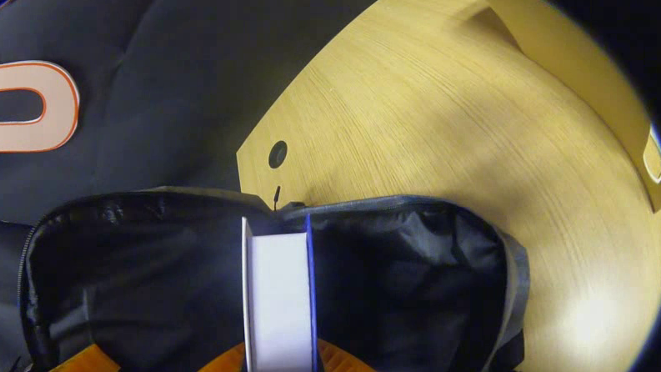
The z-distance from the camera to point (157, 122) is 0.437 metres.
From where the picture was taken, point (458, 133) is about 0.252 metres away.
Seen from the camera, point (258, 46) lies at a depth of 0.400 metres.
